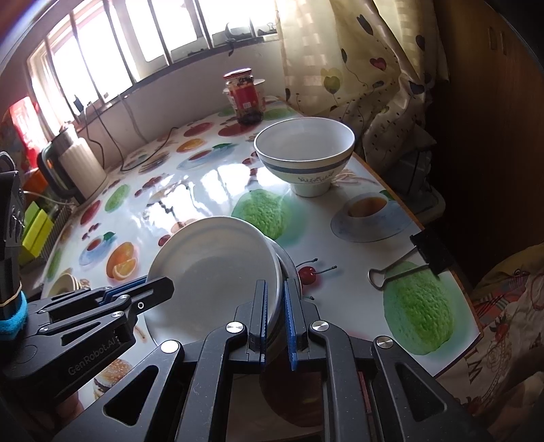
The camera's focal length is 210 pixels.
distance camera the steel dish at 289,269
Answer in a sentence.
The camera sees the steel dish at 289,269 at a depth of 14.5 cm.

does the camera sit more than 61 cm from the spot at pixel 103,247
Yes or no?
No.

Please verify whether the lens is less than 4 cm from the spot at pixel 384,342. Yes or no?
No.

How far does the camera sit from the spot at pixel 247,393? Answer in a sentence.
The estimated depth of the spot at pixel 247,393 from the camera is 12.9 cm.

